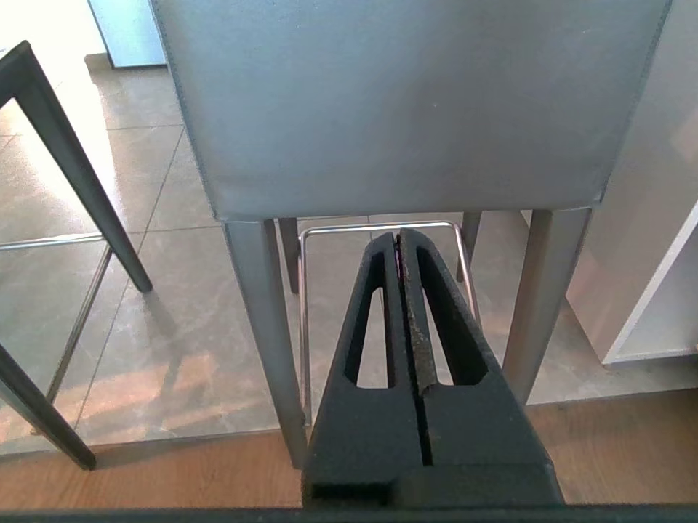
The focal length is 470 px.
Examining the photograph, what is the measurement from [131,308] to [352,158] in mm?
865

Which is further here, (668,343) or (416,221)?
(416,221)

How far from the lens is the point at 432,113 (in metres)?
0.371

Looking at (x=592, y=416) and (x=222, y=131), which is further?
(x=592, y=416)

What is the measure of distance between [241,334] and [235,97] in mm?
725

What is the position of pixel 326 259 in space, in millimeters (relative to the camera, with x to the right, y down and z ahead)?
(-56, -4, 1162)

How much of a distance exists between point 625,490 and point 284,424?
1.855ft

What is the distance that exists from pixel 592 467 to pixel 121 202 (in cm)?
133.5

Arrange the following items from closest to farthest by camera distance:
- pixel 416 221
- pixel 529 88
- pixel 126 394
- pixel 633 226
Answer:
pixel 529 88 → pixel 633 226 → pixel 126 394 → pixel 416 221

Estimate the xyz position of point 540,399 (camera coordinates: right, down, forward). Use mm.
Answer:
(364, 262, 871)

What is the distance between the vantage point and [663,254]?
61.7 centimetres

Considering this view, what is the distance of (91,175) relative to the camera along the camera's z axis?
873mm

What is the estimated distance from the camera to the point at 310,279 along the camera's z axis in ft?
3.662

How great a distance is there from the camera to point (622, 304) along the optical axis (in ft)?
2.392

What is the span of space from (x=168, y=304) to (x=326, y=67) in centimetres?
87.1

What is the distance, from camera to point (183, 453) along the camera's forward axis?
0.827 meters

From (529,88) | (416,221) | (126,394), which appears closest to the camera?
(529,88)

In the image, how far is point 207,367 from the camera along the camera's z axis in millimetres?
954

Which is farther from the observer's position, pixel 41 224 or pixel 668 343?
pixel 41 224

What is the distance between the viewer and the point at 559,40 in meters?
0.332

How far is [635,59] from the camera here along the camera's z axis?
343 millimetres

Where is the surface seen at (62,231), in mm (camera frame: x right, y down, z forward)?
(-787, -83, 1293)

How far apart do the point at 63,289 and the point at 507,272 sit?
3.470 feet
